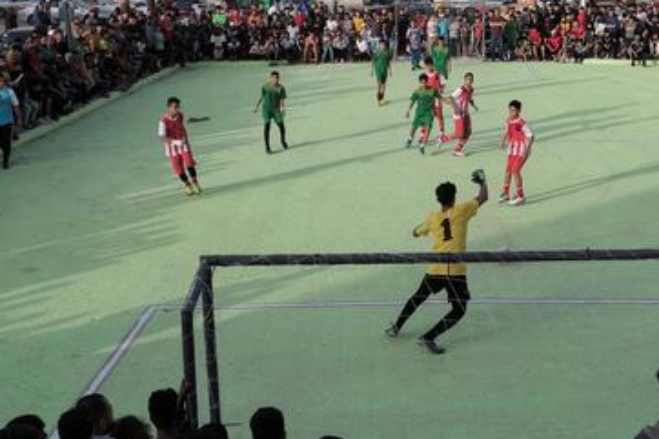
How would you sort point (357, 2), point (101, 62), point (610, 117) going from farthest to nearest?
point (357, 2) → point (101, 62) → point (610, 117)

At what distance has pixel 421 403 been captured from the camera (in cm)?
838

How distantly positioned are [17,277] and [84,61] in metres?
14.4

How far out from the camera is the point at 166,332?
10.2 meters

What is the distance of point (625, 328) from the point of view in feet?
32.0

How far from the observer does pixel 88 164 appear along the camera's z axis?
61.0 ft

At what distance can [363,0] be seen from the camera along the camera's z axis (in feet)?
180

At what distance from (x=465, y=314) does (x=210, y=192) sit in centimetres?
693

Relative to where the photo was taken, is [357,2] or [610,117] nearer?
[610,117]

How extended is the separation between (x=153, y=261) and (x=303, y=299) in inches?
104

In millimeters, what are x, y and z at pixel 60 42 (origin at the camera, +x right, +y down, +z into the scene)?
(-6943, -4628, 26046)

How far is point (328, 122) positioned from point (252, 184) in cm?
592

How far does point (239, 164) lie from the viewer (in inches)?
713

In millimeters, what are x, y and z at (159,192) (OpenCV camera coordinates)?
(-2744, -464, 16312)

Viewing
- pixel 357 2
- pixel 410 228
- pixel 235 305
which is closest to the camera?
pixel 235 305

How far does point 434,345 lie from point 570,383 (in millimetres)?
1442

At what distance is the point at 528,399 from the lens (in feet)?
27.3

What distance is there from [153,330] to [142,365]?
86 cm

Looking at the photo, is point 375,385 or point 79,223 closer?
point 375,385

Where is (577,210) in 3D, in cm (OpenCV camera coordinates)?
(369, -13, 1421)

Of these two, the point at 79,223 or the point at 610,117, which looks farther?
the point at 610,117

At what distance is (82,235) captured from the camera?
1394cm

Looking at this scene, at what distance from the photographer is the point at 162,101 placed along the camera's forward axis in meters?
26.5
